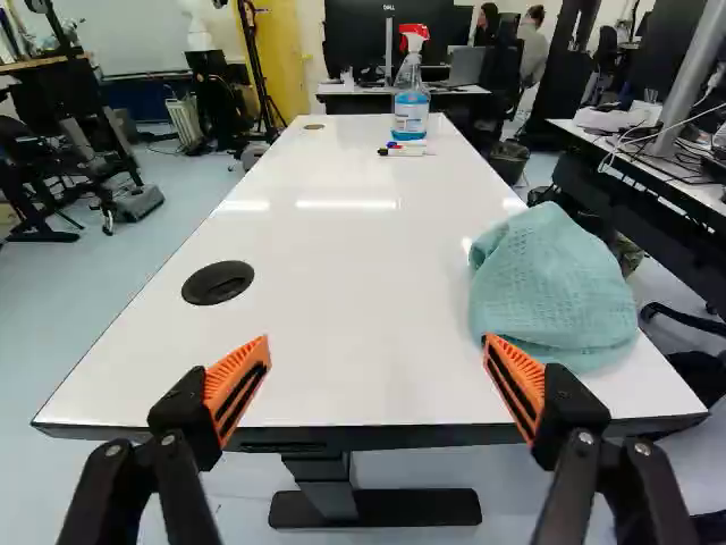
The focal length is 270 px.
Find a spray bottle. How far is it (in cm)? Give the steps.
Location: (412, 99)
Edges: (395, 81), (423, 83)
Size in pixels = sqrt((423 - 395)**2 + (83 - 81)**2) = 28 px
Real size ~ 8.2 cm
Distance from the camera = focal length * real size / size in pixels = 270 * 8.2 / 28 = 79.1 cm
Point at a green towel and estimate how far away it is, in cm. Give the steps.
Location: (550, 290)
Edges: (508, 221), (579, 371)
Size in pixels = sqrt((579 - 508)**2 + (371 - 221)**2) = 166 px
Real size ~ 16.7 cm
Distance from the camera = focal length * real size / size in pixels = 270 * 16.7 / 166 = 27.2 cm
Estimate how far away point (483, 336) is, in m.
0.28
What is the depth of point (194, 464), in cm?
9.8
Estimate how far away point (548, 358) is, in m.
0.26
